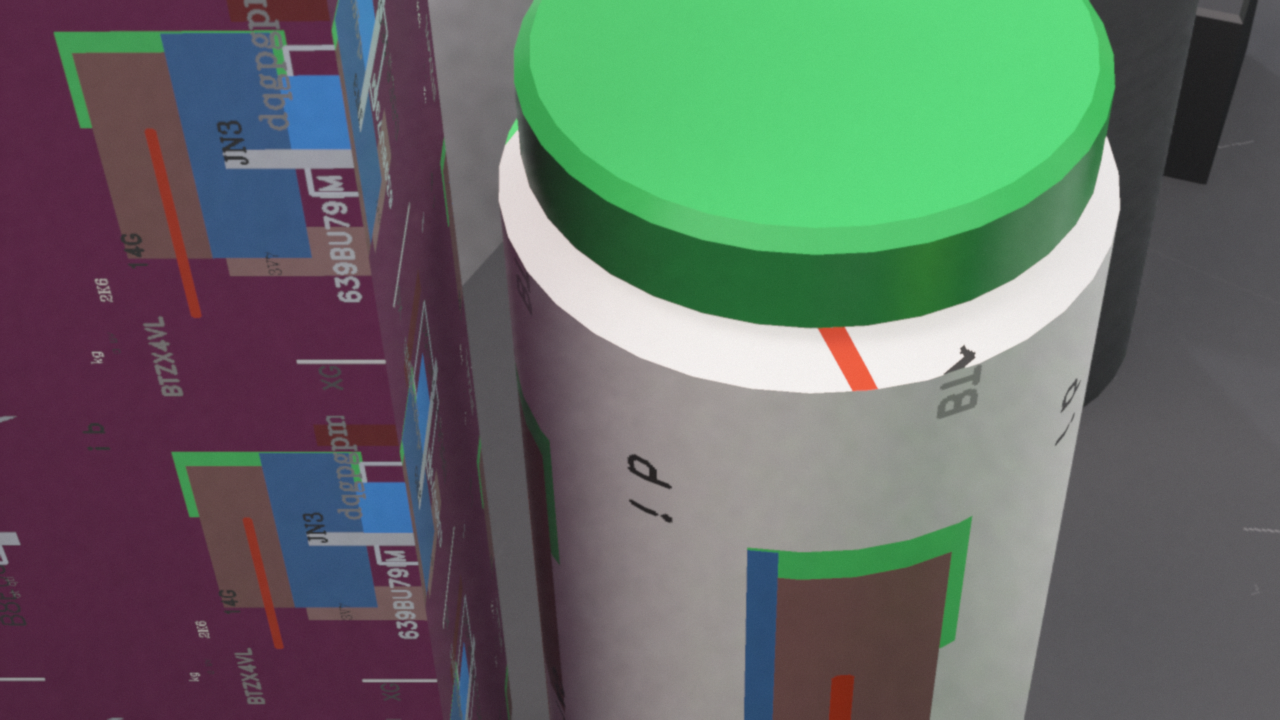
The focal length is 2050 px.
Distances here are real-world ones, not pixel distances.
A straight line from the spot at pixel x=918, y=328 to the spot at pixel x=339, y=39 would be 7.5 cm long.
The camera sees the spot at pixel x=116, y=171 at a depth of 19.8 cm.
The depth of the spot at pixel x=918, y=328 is 22.9 cm.
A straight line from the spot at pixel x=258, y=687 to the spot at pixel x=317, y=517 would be 3.5 cm long.
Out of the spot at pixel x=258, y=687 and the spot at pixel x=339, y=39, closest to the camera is the spot at pixel x=339, y=39.
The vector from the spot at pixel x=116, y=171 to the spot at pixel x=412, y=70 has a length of 4.8 cm.
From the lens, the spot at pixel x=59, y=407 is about 22.3 cm away.
